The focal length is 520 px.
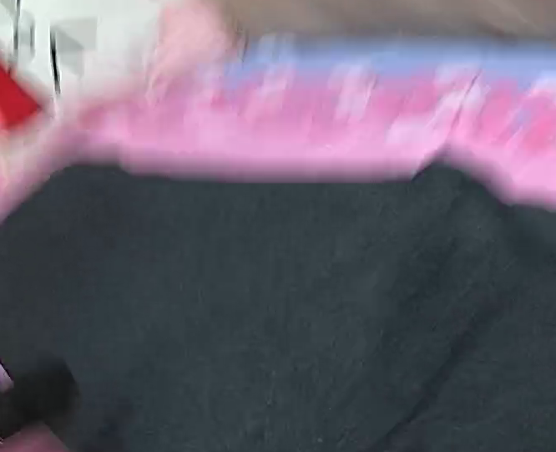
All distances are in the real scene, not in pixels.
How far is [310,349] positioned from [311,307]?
0.022 meters

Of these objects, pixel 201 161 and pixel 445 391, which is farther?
pixel 201 161

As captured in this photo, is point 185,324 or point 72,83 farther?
point 72,83

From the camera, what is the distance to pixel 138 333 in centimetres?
22.3

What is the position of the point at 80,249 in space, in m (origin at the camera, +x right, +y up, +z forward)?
(-0.122, -0.008, 0.299)

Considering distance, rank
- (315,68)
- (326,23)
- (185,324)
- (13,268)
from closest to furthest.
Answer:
(185,324) < (13,268) < (315,68) < (326,23)

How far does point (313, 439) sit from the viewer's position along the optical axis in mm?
153

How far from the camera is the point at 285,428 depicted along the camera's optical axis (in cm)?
16.1

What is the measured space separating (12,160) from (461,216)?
61.7 cm

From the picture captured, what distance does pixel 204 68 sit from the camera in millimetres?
681

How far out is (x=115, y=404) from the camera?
0.196 meters

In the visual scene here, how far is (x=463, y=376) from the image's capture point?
0.152 metres

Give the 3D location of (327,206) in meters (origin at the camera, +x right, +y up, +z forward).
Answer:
(0.024, 0.009, 0.254)

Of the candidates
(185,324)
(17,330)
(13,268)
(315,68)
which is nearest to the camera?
(185,324)

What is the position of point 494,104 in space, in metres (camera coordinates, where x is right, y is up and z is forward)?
(0.146, 0.092, 0.335)

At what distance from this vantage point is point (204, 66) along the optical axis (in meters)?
0.681

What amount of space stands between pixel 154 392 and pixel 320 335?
0.071 m

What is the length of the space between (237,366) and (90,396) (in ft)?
0.235

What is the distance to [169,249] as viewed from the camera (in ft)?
0.883

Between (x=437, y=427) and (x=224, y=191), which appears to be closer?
(x=437, y=427)

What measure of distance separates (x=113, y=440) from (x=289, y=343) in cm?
8.1

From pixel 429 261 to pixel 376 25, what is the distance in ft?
1.422

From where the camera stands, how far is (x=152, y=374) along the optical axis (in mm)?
201
